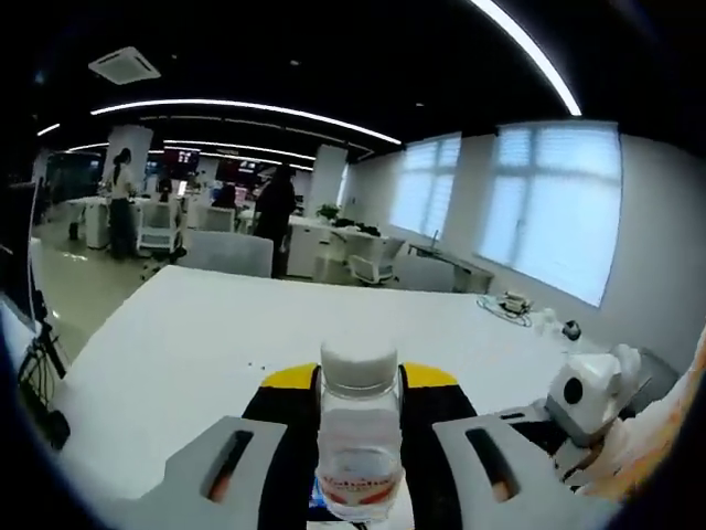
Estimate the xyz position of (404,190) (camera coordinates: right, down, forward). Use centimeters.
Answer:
(84.8, -137.1, 426.5)

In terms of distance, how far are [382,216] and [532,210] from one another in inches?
127.88

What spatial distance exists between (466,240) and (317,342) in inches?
106.60

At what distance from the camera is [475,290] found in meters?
2.231

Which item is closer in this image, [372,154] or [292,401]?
[292,401]

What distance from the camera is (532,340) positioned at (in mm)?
879

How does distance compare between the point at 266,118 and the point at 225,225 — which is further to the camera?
the point at 266,118

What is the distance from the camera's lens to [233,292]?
78.7 centimetres

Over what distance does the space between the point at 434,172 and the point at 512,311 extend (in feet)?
9.538

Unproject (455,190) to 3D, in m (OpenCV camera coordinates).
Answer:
(1.376, -1.037, 3.067)

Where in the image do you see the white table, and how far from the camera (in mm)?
[199, 342], 465 mm

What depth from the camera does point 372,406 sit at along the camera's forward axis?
85 millimetres

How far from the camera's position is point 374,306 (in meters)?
0.975

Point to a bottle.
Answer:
(359, 442)

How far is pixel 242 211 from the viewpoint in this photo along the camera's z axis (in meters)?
2.940

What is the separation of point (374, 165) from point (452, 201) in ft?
9.850

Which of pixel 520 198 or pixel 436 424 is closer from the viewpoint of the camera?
pixel 436 424

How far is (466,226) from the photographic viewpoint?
283.6 centimetres

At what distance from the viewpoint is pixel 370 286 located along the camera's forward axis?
276.2 centimetres
